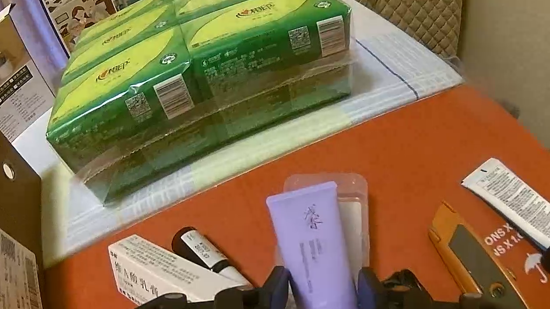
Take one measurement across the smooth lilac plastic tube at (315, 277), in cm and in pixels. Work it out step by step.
Physical size ≈ 2.7 cm
Endpoints: (292, 283), (349, 269)
Size in pixels = √((349 - 292)² + (283 - 269)²) = 59 px
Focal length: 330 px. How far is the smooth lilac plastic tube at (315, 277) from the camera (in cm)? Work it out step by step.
Depth = focal length · physical size / size in pixels = 330 · 2.7 / 59 = 15.1 cm
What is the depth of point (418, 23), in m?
0.689
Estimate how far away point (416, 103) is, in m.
0.304
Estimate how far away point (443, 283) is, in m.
0.203
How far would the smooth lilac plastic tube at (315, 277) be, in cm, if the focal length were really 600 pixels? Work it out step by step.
Depth = focal length · physical size / size in pixels = 600 · 2.7 / 59 = 27.5 cm
